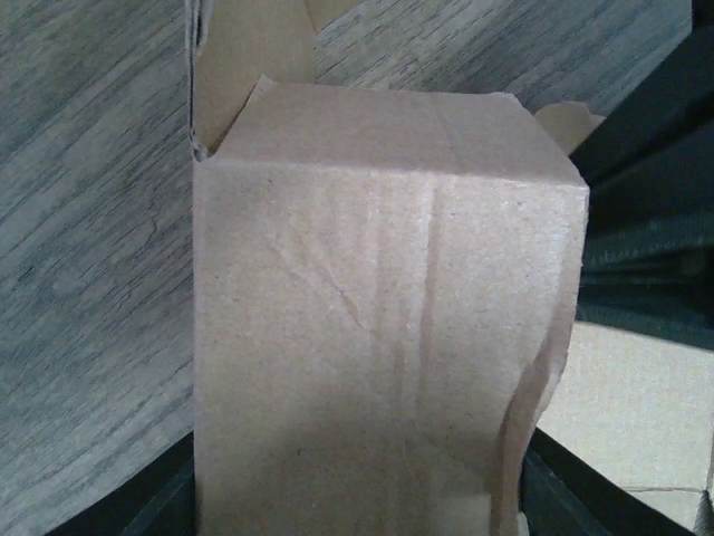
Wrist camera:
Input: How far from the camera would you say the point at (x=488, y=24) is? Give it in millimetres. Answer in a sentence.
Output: Along the camera's viewing axis, the point at (x=488, y=24) is 160 millimetres out.
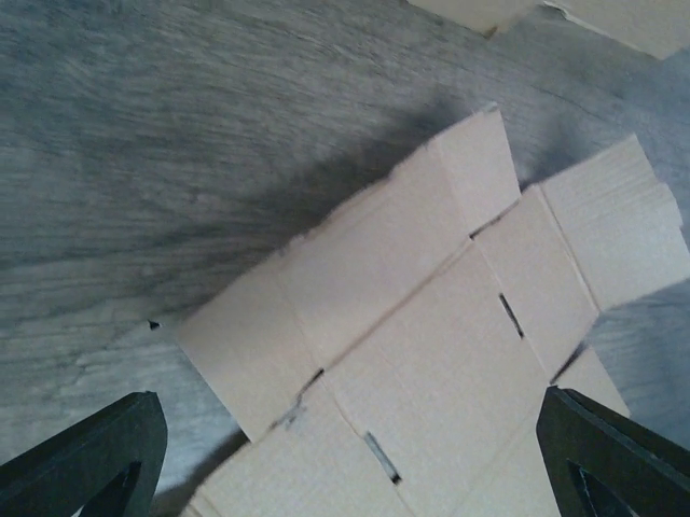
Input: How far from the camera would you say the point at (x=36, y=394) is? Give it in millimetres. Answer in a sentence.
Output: Along the camera's viewing axis, the point at (x=36, y=394) is 137 millimetres out.
